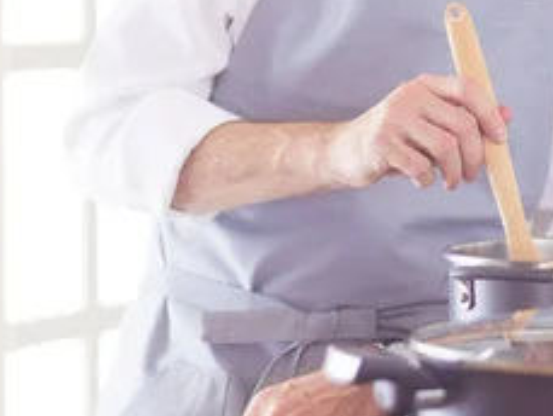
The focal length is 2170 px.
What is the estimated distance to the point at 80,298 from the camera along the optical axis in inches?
153

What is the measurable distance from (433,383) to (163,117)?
35.2 inches

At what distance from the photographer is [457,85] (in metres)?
1.78

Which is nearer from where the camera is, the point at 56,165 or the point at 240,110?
the point at 240,110

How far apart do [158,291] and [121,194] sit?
23 centimetres

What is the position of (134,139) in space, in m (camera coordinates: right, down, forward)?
(-0.15, -0.07, 2.21)

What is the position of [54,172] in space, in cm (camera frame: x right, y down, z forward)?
(-39, -6, 383)

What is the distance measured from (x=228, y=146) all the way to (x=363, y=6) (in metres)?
0.30

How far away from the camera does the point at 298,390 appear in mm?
1849

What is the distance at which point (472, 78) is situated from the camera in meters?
1.80

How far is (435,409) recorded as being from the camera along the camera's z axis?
1382 millimetres

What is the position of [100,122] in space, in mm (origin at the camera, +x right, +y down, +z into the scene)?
(-185, -90, 2279)

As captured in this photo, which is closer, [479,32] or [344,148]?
[344,148]

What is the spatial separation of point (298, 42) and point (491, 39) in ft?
0.69

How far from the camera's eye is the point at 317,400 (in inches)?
72.8

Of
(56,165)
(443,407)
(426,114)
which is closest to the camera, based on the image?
(443,407)

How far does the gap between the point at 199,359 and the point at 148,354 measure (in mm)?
82

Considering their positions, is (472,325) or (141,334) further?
(141,334)

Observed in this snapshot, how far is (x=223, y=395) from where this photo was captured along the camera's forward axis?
2.31 m

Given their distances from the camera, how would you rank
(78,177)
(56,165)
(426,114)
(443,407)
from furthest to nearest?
(56,165) → (78,177) → (426,114) → (443,407)

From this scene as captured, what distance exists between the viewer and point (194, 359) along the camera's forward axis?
235 centimetres

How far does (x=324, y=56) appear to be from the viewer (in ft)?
7.74

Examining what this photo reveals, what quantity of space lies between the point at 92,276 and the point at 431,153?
2.18 metres
